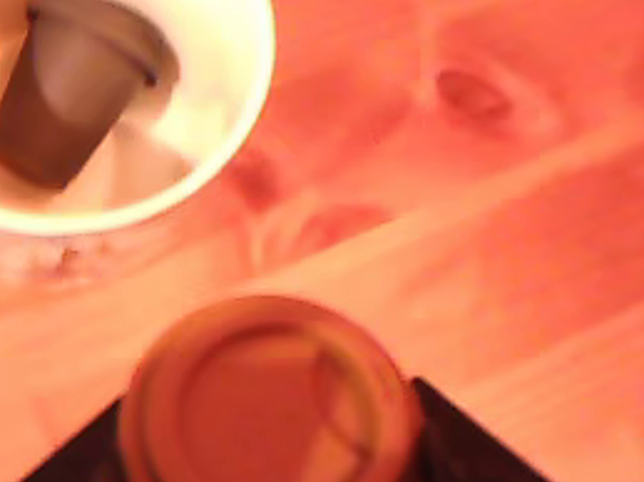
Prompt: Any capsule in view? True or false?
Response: True

